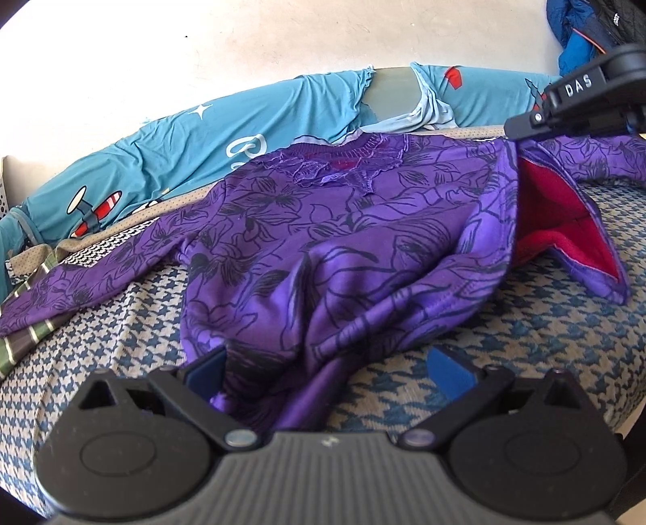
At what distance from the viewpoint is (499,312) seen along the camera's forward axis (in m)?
0.187

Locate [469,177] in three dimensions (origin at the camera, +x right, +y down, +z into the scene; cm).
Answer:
(17.7, -12.7, 33.8)

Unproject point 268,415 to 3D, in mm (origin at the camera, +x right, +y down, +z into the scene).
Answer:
(-33, 75, 151)

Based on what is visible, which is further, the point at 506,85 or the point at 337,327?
the point at 506,85

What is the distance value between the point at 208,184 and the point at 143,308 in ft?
1.020

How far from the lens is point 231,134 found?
0.495 meters

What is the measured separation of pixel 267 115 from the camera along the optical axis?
497 mm

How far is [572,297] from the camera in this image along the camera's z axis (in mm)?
178

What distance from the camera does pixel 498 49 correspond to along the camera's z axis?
56.4cm

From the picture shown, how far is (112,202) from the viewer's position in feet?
1.590

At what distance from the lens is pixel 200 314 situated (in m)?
0.217

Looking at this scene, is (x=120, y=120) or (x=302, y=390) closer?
(x=302, y=390)

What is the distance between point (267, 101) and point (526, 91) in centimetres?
66.3

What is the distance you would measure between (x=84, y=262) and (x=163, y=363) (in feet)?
1.198

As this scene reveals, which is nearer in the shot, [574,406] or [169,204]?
[574,406]

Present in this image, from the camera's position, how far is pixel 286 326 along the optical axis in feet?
0.569

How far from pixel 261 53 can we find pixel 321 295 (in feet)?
1.959
